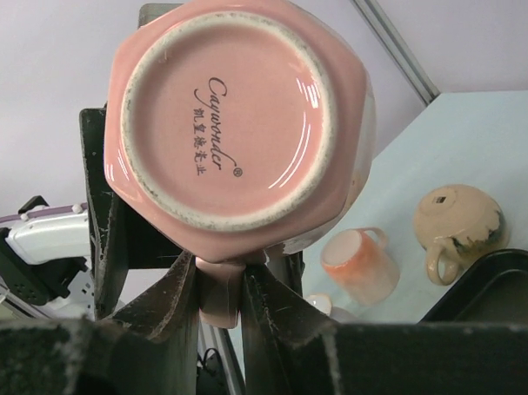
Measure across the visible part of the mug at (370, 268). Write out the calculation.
Physical size ≈ 11.4 cm
Endpoints: (336, 234), (392, 290)
Size in pixels = sqrt((392 - 336)^2 + (290 - 234)^2) = 79 px
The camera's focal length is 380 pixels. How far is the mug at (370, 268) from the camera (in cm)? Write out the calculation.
Distance from the camera = focal length * physical size / size in pixels = 380 * 11.4 / 79 = 54.8 cm
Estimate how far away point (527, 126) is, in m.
0.579
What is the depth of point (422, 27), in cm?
73.8
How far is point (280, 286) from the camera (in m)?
0.099
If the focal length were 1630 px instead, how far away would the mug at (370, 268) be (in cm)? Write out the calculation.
Distance from the camera = focal length * physical size / size in pixels = 1630 * 11.4 / 79 = 235.2 cm
